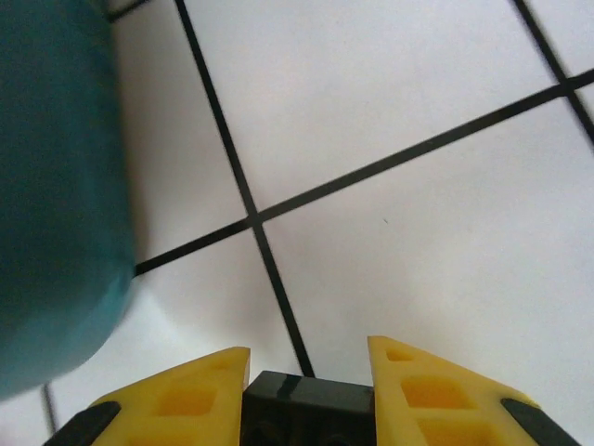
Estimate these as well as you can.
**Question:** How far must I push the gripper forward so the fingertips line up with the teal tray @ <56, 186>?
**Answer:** 0.8 inches

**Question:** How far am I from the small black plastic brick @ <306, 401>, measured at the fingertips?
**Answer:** 0.8 inches

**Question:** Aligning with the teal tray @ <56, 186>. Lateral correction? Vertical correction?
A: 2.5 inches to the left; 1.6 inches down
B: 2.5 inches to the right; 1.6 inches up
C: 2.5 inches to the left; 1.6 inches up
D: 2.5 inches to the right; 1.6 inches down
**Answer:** C

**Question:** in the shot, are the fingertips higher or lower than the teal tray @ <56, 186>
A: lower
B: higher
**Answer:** A

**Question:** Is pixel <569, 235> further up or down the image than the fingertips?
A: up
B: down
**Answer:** A

